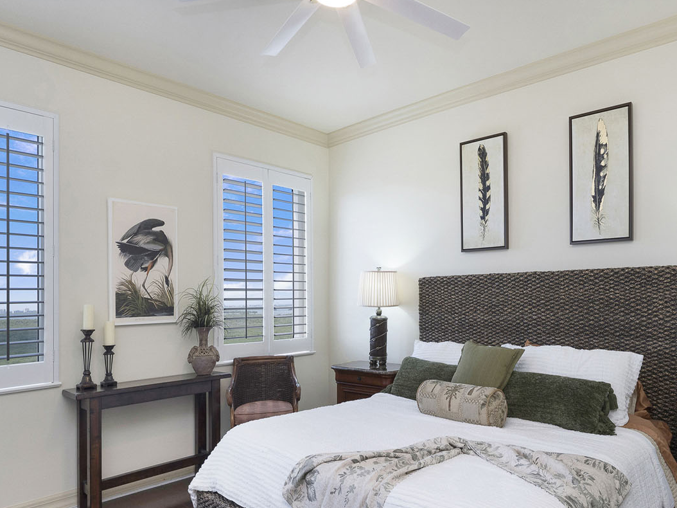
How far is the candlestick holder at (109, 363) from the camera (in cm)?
320.8
